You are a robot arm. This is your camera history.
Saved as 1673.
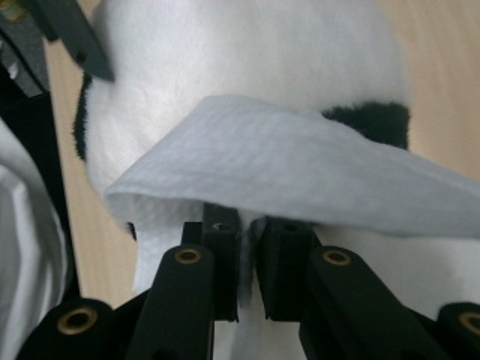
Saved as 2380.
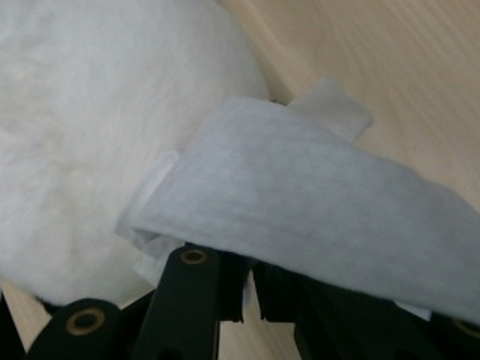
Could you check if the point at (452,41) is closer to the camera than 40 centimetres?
yes
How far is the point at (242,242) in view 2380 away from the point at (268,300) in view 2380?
approx. 1.4 centimetres
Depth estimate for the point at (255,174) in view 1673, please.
approx. 8.6 centimetres
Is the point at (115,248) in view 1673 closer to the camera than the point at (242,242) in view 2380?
no
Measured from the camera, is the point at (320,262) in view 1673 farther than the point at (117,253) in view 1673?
no
